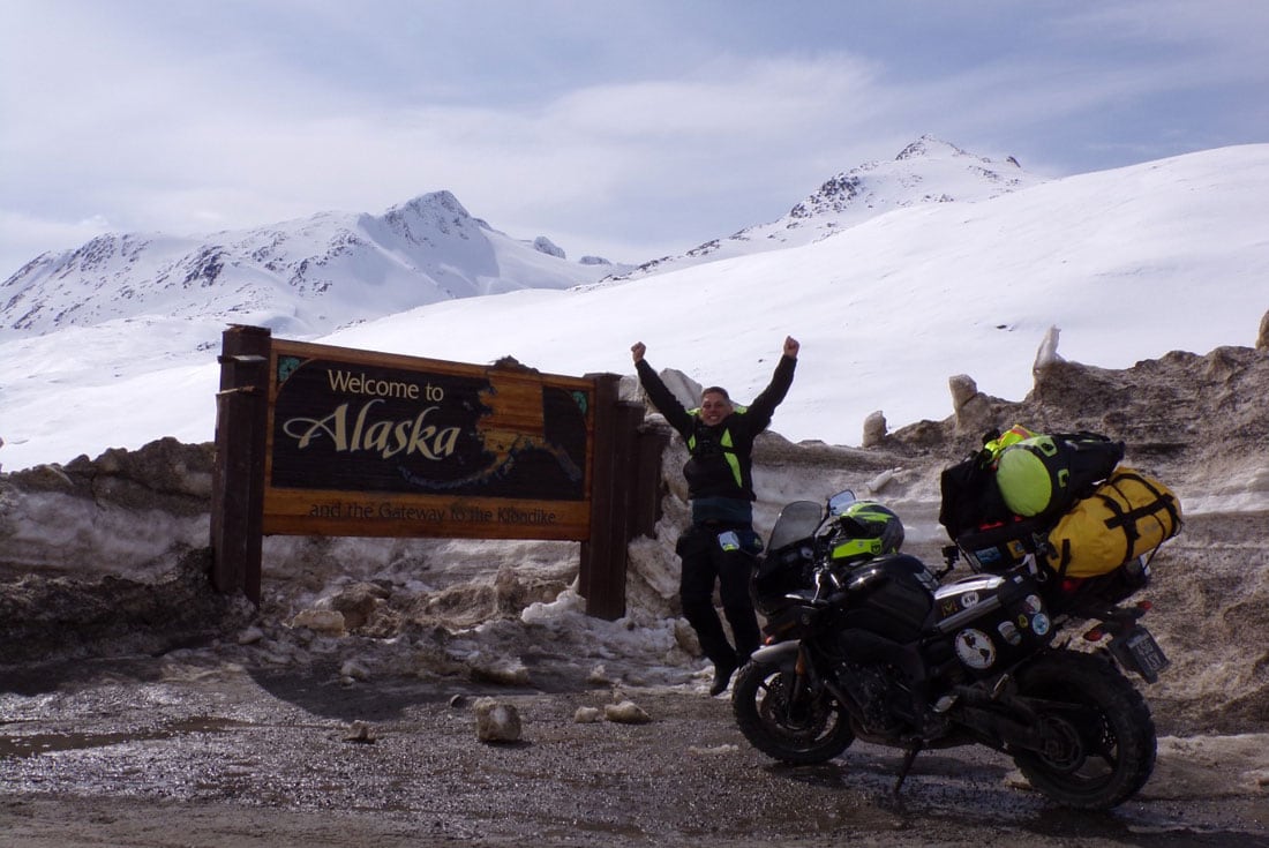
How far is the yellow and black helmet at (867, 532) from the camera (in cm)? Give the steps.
Edge pixels: (835, 534), (904, 534)
Real size ≈ 27.9 cm
Size in pixels = 904 - 835 = 69 px
Focal length ≈ 1320 px
Depth = focal length · real size / size in pixels = 1320 · 27.9 / 69 = 533.7 cm
